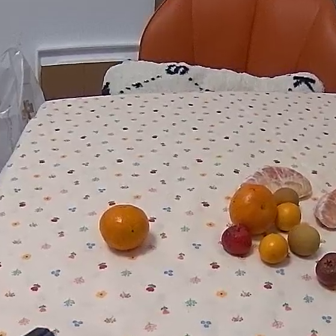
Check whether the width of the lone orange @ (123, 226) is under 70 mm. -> Yes.
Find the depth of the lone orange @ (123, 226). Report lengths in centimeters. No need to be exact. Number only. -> 34
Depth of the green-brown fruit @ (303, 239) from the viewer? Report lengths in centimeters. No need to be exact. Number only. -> 36
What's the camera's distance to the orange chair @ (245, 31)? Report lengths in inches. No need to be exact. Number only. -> 38
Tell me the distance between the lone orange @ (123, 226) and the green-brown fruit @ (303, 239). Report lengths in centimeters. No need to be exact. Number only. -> 15
